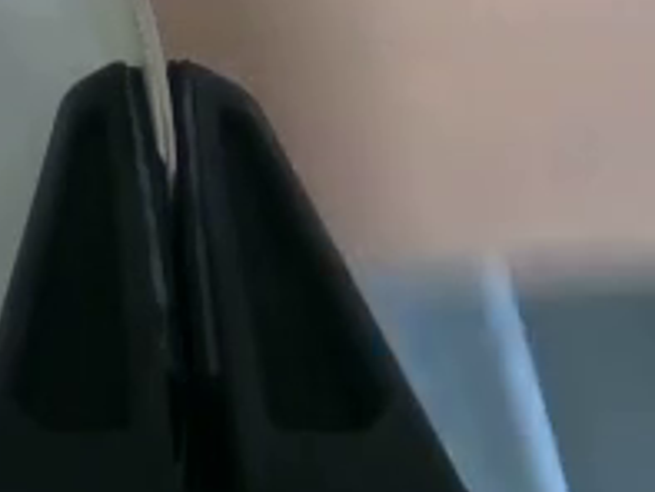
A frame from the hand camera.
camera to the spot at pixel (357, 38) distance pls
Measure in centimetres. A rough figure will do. 17 centimeters
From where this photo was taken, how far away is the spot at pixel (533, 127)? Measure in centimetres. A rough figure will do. 17 centimeters
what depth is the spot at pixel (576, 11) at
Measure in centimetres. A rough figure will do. 17 centimeters
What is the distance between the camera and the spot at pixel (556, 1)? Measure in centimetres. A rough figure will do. 17 centimeters
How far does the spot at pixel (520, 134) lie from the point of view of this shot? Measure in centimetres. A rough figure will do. 17 centimeters
